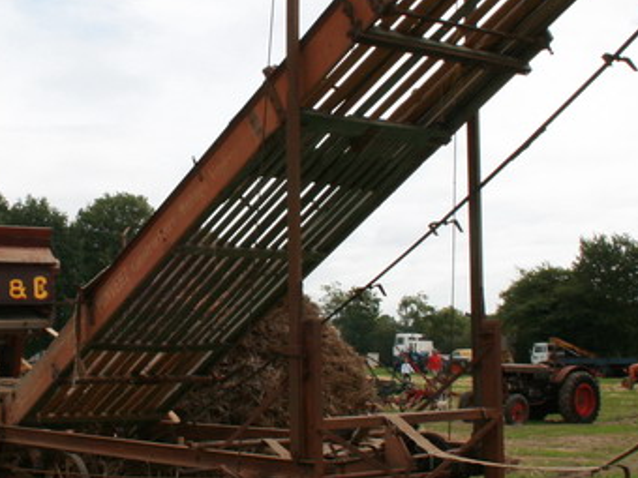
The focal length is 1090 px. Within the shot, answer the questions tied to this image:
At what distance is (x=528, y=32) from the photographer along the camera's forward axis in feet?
20.4

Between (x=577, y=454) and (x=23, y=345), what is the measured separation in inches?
319

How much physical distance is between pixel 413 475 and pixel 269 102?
2254 millimetres

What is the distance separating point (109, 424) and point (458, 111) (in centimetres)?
377

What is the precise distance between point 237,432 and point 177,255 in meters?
1.20

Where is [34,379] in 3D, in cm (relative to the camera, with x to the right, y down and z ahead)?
(-208, 104, 782)

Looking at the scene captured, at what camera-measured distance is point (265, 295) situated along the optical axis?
766cm

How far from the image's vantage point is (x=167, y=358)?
8153 mm

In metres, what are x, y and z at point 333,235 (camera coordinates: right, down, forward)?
(0.08, -0.03, 7.31)

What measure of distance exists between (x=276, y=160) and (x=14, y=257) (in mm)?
4653

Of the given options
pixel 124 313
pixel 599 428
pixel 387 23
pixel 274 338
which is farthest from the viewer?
pixel 599 428

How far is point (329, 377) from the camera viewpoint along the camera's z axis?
1334 centimetres

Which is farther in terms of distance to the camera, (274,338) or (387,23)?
(274,338)

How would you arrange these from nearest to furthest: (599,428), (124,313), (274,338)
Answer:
(124,313), (274,338), (599,428)

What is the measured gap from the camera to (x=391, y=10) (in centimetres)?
546

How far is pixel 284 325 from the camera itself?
42.7ft

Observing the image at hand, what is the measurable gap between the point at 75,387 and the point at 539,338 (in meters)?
65.6

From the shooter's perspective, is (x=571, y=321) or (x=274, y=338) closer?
(x=274, y=338)

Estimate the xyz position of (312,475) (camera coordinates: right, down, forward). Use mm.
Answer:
(-43, 1229, 5760)

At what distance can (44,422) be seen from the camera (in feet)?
26.5

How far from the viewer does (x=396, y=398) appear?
19.7 metres

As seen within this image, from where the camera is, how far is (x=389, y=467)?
6348 mm

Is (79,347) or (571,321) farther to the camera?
(571,321)
